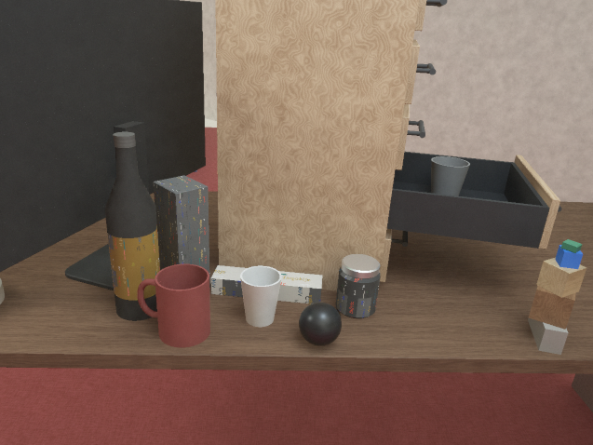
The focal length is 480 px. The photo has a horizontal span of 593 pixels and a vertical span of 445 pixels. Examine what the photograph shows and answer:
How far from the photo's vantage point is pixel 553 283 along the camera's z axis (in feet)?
2.445

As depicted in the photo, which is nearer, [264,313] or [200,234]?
[264,313]

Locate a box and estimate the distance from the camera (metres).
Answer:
(182,222), 0.785 metres

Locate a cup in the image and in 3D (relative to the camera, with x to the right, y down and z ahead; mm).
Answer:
(260,296), at (-58, 116, 750)

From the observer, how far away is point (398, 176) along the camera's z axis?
1.102 metres

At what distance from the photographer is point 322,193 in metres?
0.830

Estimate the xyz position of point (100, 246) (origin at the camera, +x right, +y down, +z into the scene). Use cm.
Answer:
(-42.2, 5.1, 101.3)

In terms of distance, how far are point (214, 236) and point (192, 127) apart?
0.255 metres

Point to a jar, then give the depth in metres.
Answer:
(357, 286), 0.789 metres

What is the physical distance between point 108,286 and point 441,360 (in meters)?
0.583

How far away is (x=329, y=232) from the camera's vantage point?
85.6 centimetres

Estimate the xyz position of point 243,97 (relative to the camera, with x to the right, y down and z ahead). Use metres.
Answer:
(-0.089, -0.209, 0.795)

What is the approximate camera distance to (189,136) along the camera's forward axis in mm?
1074

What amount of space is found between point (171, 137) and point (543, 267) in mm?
741

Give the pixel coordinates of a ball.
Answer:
(320, 324)

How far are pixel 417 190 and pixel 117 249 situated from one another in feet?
2.113

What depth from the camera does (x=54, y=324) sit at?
75.6cm

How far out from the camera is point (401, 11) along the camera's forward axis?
69.9 cm

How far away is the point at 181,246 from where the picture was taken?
0.798 m
